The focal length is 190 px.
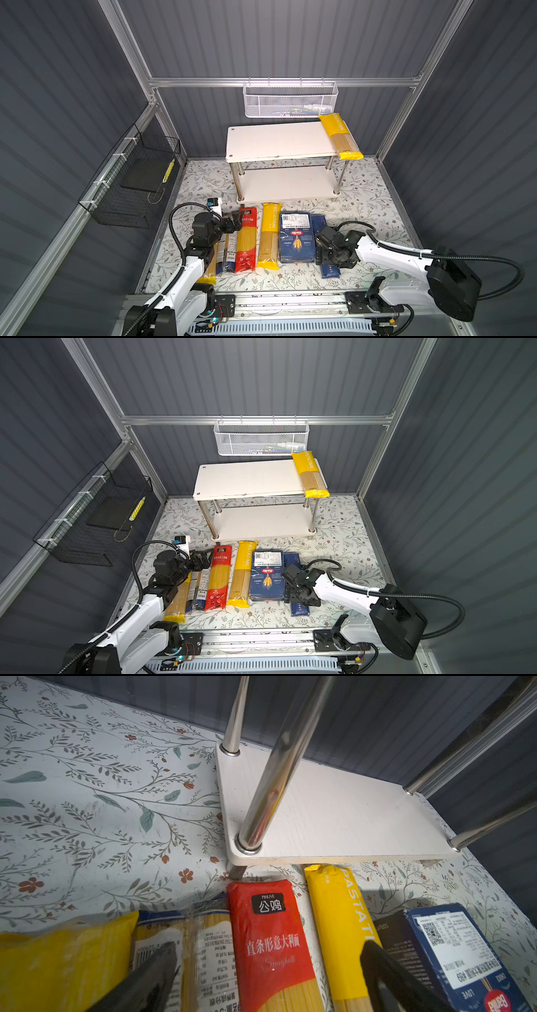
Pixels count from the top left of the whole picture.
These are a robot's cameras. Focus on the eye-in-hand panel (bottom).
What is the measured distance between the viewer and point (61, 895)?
17.3 cm

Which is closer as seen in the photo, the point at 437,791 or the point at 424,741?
the point at 424,741

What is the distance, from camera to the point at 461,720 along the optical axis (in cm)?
56.1

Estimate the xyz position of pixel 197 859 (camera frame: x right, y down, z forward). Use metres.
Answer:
(-0.091, 0.019, 0.242)

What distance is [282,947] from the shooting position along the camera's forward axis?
0.190 metres

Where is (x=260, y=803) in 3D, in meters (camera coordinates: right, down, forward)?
(-0.006, -0.030, 0.152)

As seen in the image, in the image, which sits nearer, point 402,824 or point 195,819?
point 195,819

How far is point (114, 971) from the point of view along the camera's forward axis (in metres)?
0.142

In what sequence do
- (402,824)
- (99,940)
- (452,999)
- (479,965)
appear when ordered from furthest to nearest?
(402,824) → (479,965) → (452,999) → (99,940)

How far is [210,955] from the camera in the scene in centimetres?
16.6

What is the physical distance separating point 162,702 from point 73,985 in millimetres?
469

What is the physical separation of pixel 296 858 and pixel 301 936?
8.1 cm

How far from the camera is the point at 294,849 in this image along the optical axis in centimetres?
22.3

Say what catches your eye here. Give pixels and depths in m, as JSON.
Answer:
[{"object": "red bag", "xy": [270, 938], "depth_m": 0.190}]

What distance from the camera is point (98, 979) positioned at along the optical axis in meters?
0.135

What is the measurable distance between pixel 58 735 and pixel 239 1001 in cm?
39.4

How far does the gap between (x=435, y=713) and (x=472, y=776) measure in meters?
0.277

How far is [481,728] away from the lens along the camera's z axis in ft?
1.167
